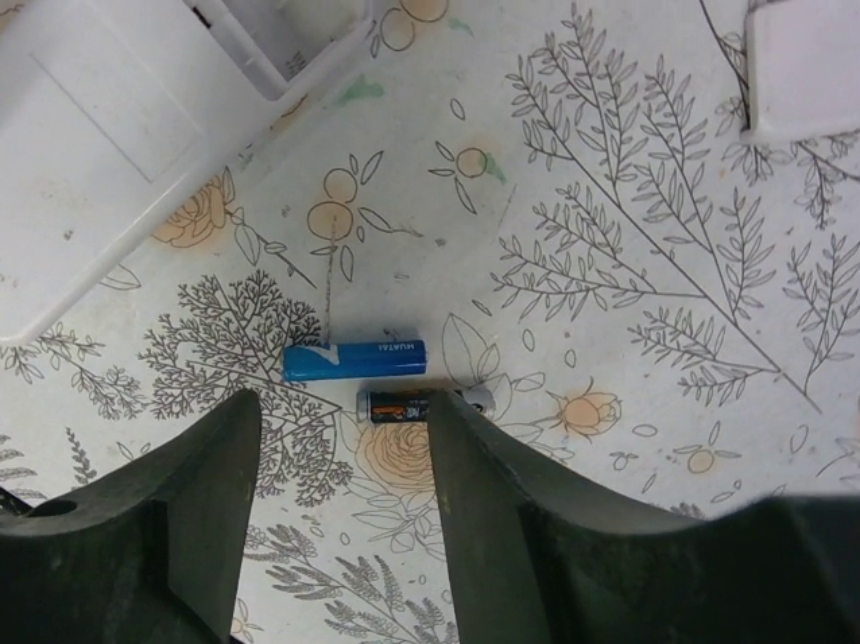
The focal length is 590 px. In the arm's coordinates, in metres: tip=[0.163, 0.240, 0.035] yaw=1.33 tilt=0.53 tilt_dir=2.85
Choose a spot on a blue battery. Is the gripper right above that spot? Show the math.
Blue battery: at (394, 357)
Where the gripper would land: (342, 367)
Error right in the picture: about 0.015 m
Error up in the picture: about 0.002 m
Picture right, in the arm's axes = (cos(yaw), sin(yaw)) = (cos(1.33), sin(1.33)) = (0.238, 0.971)
Picture up, in the arm's axes = (-sin(yaw), cos(yaw)) = (-0.971, 0.238)
Move = error right * picture right + error up * picture up = 0.015 * (0.238, 0.971) + 0.002 * (-0.971, 0.238) = (0.002, 0.015) m
Target = tip + move = (0.163, 0.240) + (0.002, 0.015) = (0.165, 0.255) m
Distance to move = sqrt(0.002^2 + 0.015^2) = 0.015 m
Lined up (within 0.02 m)? 0.015 < 0.02, so yes
